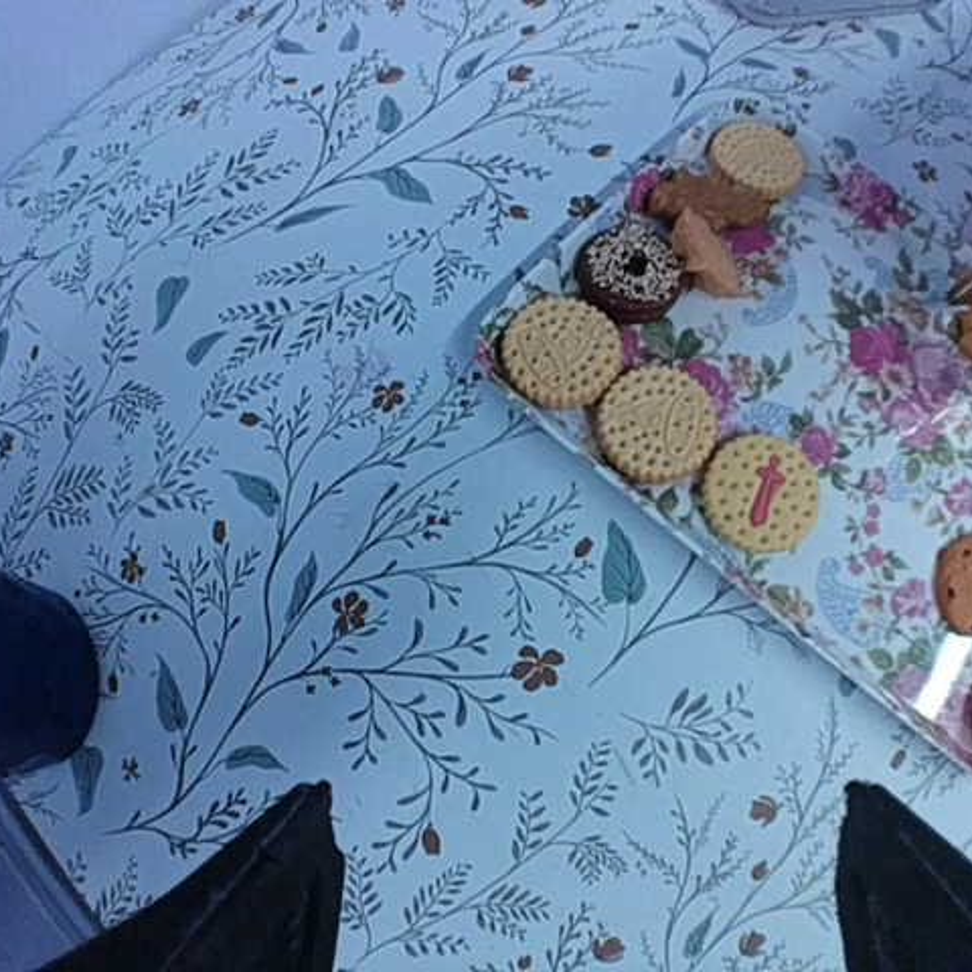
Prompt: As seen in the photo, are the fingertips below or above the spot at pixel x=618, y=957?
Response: above

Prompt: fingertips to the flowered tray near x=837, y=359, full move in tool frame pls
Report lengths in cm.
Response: 11.0 to the right, 1.0 up, 22.2 forward

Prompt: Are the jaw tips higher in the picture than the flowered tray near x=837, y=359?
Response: no

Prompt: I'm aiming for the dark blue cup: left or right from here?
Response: left

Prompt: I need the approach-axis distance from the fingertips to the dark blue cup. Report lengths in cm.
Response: 7.2

